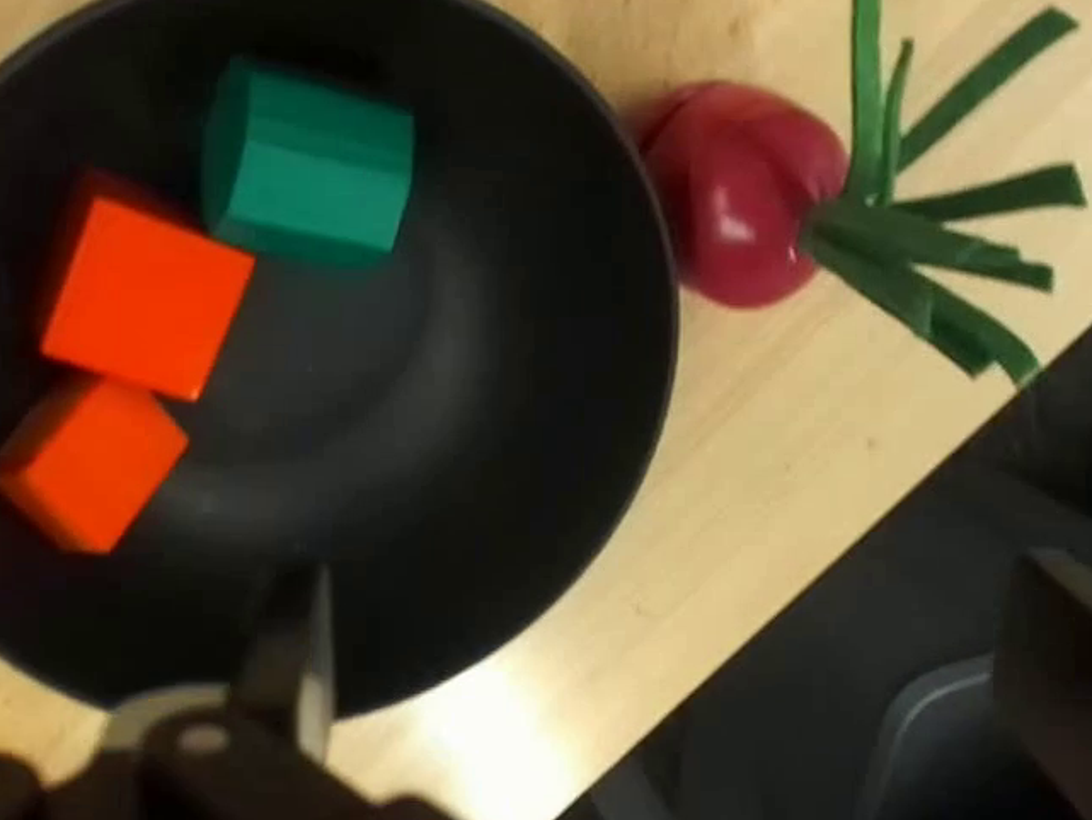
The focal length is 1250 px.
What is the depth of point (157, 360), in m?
0.274
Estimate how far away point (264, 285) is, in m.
0.312
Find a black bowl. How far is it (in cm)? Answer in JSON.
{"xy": [493, 345], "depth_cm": 31.9}
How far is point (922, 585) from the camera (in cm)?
131.3
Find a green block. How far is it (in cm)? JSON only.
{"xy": [305, 166], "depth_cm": 26.1}
